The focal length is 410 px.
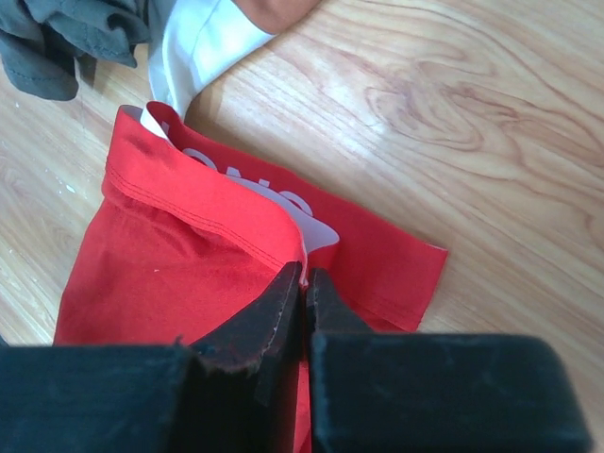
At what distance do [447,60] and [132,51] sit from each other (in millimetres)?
134

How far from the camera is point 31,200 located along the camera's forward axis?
30.2 centimetres

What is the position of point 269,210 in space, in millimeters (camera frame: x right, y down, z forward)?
(-13, -6, 160)

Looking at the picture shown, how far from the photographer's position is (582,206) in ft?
0.402

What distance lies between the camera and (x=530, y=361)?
0.033m

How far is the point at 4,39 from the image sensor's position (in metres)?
0.183

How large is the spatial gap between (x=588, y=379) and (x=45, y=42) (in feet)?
0.882

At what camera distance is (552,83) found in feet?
0.391

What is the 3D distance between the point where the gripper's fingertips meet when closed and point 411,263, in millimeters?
41

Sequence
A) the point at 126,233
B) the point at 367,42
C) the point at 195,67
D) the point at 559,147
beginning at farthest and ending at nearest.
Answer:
the point at 126,233, the point at 195,67, the point at 367,42, the point at 559,147

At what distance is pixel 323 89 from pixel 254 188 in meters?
0.050

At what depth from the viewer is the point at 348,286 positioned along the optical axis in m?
0.163

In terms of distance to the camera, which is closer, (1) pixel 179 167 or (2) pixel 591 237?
(2) pixel 591 237

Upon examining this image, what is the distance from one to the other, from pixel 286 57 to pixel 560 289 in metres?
0.134

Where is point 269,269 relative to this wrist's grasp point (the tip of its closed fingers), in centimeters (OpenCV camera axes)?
(-1.6, 0.2, 3.3)

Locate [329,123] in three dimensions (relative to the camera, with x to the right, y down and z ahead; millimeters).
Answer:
(11, -41, 162)

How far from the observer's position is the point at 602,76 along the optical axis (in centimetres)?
11.2

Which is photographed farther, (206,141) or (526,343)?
(206,141)

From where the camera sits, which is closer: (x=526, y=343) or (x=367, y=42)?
(x=526, y=343)

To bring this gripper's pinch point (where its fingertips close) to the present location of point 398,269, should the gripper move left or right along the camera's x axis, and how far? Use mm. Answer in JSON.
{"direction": "right", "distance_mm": 36}

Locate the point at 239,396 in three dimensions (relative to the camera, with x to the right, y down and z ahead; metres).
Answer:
(-0.008, 0.021, 0.050)

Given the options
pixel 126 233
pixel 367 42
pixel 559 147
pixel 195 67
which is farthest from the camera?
pixel 126 233

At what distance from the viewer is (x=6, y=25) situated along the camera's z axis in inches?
6.75

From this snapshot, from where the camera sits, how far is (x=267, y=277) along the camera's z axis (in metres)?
0.186

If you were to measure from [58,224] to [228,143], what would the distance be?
6.74 inches

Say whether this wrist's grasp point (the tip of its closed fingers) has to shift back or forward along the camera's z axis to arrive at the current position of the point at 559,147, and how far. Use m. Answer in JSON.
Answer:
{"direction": "back", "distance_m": 0.027}

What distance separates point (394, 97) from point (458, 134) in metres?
0.027
